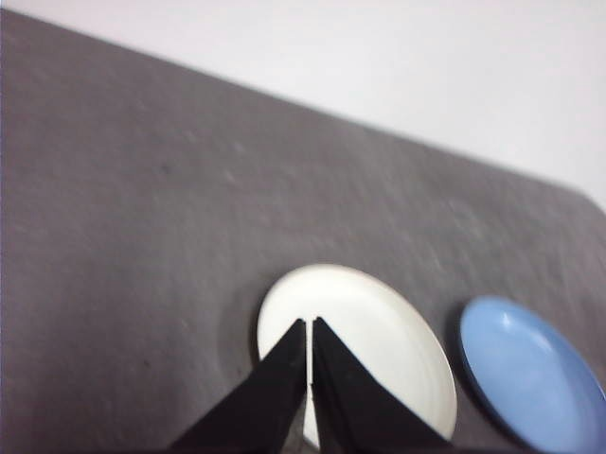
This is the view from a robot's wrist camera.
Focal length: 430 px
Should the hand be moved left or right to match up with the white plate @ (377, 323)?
right
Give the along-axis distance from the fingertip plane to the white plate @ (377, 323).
288 millimetres
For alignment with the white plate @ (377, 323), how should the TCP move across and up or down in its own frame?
right 70 millimetres; down 186 millimetres
